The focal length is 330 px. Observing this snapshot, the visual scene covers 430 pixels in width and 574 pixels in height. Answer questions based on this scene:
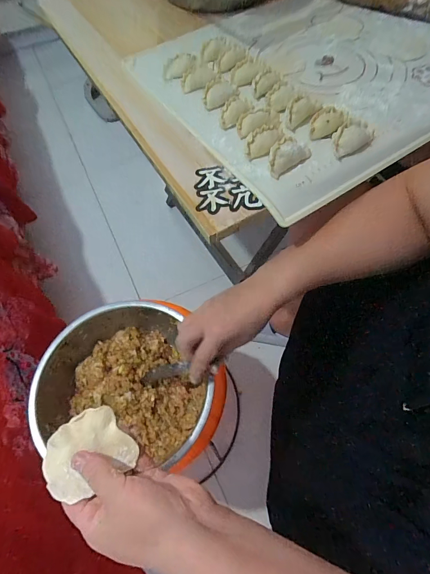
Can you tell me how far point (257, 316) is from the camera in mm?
376

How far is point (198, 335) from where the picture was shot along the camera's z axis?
383 millimetres

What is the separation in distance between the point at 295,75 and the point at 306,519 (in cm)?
60.6

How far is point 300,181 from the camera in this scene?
0.369 m

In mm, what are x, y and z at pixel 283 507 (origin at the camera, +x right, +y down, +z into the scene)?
(98, 312, 463)

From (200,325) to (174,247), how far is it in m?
0.644

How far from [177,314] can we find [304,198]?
22.7 centimetres

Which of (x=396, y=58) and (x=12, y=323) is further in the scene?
(x=12, y=323)

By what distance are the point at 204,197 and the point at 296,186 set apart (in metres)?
0.105

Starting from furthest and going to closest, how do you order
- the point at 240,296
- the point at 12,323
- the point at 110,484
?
the point at 12,323 > the point at 240,296 > the point at 110,484

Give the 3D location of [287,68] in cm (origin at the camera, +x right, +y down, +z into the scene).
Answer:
(10.4, -31.1, 46.6)

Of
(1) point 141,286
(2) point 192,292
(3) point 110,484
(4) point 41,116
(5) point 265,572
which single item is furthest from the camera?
(4) point 41,116

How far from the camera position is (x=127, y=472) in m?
0.275

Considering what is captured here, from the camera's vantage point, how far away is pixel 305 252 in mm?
373

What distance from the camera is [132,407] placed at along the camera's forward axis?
444mm

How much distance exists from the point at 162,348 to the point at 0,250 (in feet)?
1.503

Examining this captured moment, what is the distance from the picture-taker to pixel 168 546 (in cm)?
21.4

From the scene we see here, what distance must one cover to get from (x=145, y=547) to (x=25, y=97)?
1576 mm

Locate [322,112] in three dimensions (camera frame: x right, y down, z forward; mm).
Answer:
(131, -212, 398)

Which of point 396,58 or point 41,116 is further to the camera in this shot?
point 41,116

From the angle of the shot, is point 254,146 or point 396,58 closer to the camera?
point 254,146

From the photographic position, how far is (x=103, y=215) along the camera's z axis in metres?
1.056

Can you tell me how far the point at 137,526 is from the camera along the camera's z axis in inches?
8.63
